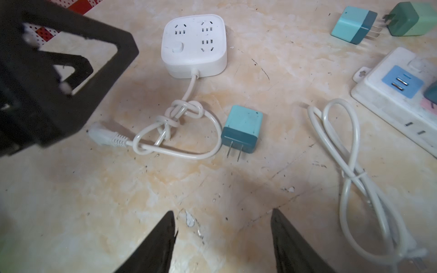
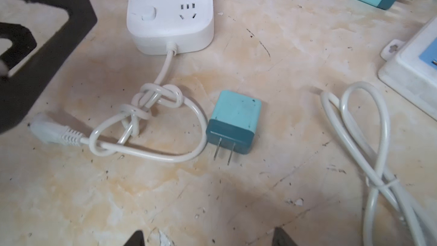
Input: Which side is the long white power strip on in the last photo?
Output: Right.
